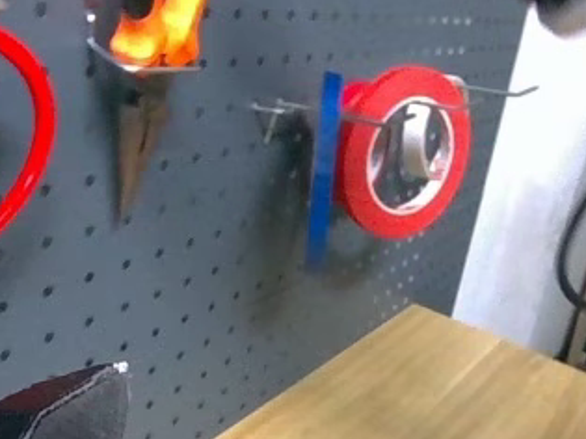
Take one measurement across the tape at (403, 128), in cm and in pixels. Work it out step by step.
True size ≈ 11.6 cm
Opposite edges: (403, 67), (403, 237)
Size in pixels = 237 - 67 = 170 px
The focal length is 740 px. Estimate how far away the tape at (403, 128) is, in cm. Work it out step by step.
Distance from the camera = focal length · true size / size in pixels = 740 · 11.6 / 170 = 50.5 cm
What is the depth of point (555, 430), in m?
0.568
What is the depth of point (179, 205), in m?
0.374
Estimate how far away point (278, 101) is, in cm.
40.8
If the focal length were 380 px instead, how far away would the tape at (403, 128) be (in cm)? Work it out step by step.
Distance from the camera = focal length · true size / size in pixels = 380 · 11.6 / 170 = 25.9 cm
